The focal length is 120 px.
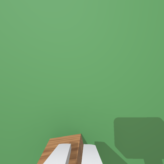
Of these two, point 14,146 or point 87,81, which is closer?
point 87,81

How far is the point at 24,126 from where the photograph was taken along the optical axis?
0.111 meters

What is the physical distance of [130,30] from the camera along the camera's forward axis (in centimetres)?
8.5

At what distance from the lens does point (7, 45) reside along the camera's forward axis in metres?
0.096

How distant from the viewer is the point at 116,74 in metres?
0.093

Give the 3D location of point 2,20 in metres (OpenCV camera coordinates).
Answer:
(-0.058, -0.045, 0.092)

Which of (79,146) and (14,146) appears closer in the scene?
(79,146)

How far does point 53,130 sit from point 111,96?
0.059 metres

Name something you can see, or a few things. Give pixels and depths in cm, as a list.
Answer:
- cube [74, 150]: 8.9 cm

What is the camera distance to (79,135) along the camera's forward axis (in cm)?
10.5

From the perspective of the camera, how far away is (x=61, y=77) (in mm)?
98

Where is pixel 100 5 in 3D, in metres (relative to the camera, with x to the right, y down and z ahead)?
(0.013, -0.053, 0.084)

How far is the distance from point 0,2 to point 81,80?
8.0 cm

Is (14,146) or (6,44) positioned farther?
(14,146)

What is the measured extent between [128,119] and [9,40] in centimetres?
11.5

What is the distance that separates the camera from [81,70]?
3.75 inches

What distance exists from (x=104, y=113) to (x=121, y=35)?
64mm

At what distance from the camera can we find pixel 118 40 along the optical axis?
88 mm
